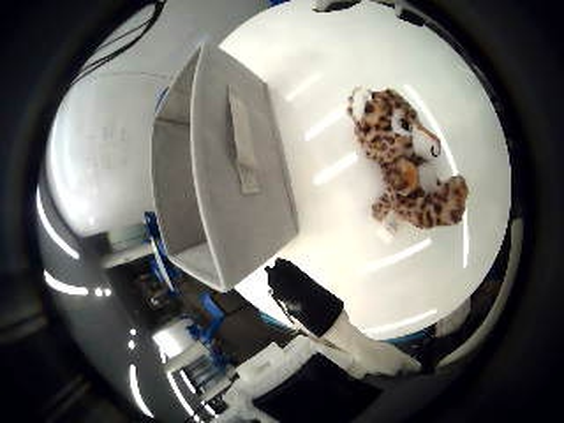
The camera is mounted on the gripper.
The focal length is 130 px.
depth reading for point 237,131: 4.9 inches
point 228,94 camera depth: 4.9 inches
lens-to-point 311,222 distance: 8.6 inches
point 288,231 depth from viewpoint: 8.0 inches
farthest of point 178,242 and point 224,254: point 178,242
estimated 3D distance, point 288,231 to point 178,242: 9.5 inches
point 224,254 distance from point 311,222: 6.0 inches
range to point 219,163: 4.4 inches
